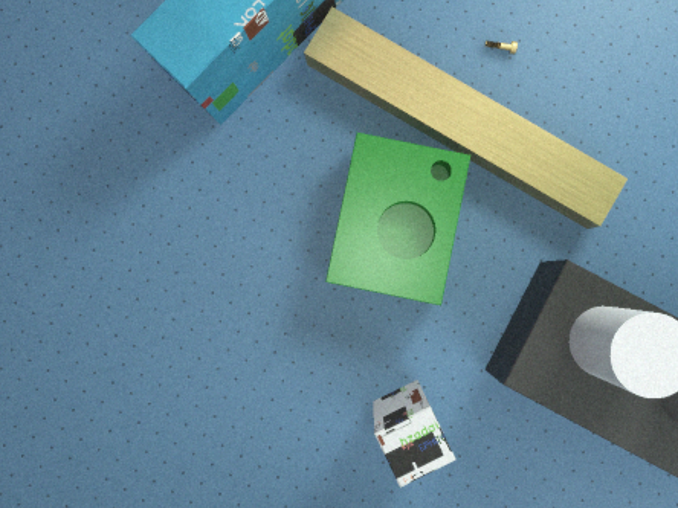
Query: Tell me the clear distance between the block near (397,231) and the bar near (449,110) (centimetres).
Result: 0.5
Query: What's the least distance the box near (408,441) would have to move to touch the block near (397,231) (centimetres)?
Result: 4.7
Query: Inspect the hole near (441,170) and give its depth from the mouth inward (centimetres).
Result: 1.4
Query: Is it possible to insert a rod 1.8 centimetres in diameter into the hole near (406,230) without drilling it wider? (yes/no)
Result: Yes.
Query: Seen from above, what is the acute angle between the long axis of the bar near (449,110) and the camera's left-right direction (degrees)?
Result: 31
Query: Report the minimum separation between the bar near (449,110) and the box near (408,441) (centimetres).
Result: 13.2
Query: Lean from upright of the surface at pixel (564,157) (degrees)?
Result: 90
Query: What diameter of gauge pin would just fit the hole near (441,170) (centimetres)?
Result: 1.2
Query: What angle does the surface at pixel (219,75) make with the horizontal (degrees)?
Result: 90
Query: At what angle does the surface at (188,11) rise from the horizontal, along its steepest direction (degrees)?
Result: 0
